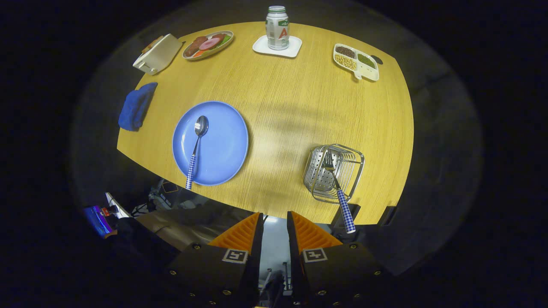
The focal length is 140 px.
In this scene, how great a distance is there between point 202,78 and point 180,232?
1.625 ft

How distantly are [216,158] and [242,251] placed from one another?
27.7 cm

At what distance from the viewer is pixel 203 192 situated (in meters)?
0.32

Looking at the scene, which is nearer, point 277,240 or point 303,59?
point 303,59

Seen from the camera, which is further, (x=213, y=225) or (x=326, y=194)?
(x=213, y=225)

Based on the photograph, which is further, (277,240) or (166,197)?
(277,240)

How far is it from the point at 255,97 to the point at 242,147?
0.14 metres

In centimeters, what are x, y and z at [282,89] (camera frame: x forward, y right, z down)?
(30.2, 1.3, -19.7)

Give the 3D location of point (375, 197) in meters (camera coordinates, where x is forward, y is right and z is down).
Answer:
(0.306, 0.273, 0.122)

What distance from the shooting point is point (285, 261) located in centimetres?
95.4

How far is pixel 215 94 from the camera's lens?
30.6cm

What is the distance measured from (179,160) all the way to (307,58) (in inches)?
18.56

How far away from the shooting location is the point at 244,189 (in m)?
0.31

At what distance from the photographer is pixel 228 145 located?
30.6cm

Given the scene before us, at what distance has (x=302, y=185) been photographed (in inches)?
12.21

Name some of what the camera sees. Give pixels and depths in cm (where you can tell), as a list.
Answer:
- white coaster (293, 48)
- blue cloth (136, 107)
- spoon (196, 147): 29.4 cm
- worktop (291, 111): 30.4 cm
- white box (158, 54)
- wire holder (334, 171)

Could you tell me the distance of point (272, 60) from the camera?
296 millimetres

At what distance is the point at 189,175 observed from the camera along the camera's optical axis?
278mm
